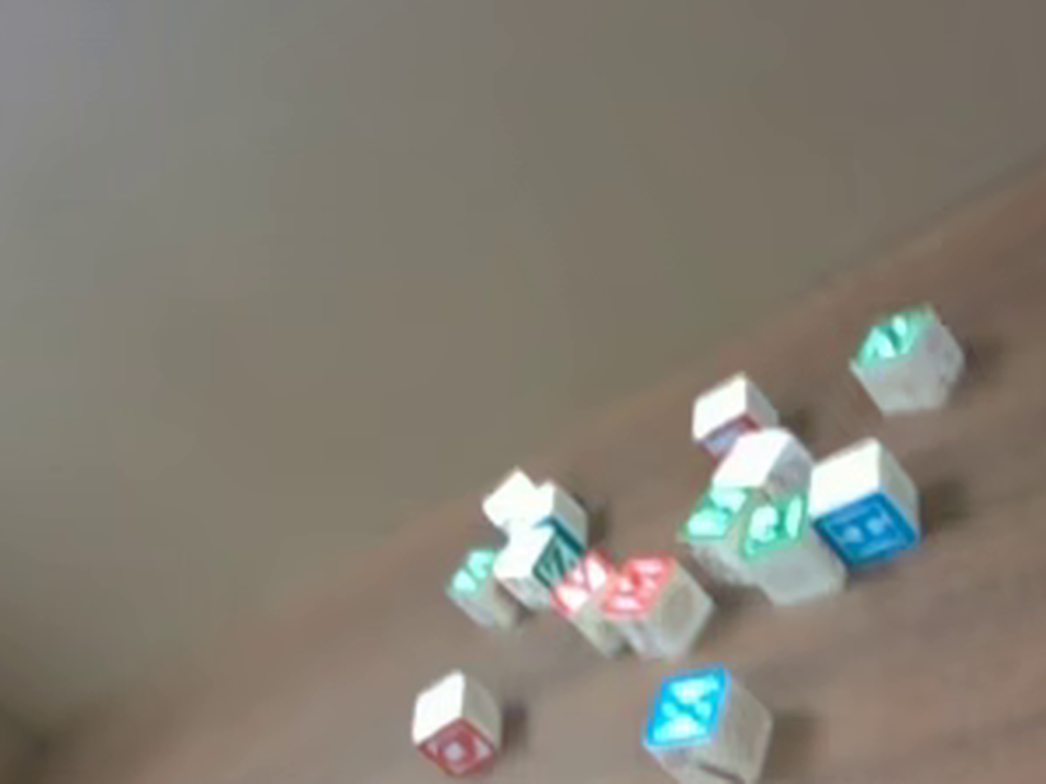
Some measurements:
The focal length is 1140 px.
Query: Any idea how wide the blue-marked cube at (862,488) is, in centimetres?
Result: 3.9
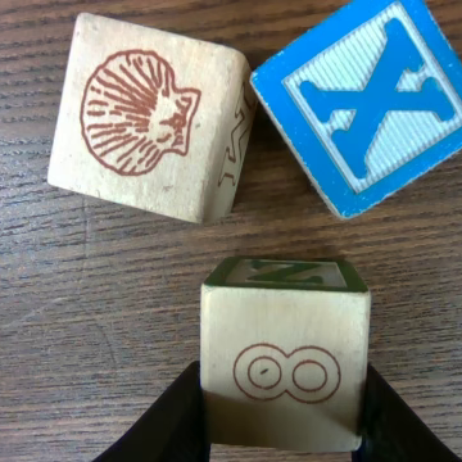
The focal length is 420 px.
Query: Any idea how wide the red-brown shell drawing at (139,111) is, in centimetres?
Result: 1.9
